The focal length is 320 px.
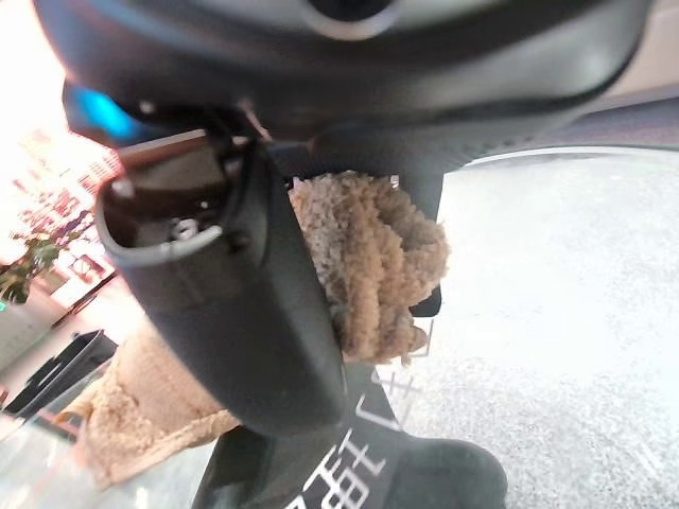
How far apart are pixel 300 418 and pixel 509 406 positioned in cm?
46.6

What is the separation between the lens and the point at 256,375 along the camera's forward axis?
0.075 m

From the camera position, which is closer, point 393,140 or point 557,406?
point 393,140

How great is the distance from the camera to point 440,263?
0.304 feet

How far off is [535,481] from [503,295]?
1.054 ft

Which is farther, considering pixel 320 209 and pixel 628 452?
pixel 628 452

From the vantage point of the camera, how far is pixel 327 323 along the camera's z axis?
3.38 inches

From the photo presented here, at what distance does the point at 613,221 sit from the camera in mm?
592

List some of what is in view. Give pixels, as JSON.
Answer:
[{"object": "cloth", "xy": [371, 266]}]

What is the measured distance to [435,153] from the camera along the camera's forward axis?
0.067m

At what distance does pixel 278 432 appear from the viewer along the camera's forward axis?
90 millimetres

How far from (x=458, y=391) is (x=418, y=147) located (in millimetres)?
525

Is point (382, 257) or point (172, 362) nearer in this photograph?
point (382, 257)

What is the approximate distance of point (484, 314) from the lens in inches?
23.59

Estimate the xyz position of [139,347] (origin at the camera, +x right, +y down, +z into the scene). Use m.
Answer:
(-0.088, 0.036, 0.141)

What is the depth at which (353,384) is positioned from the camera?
0.199m

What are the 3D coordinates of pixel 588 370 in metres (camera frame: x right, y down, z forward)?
(0.334, 0.142, 0.429)

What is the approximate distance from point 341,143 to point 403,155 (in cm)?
1.5
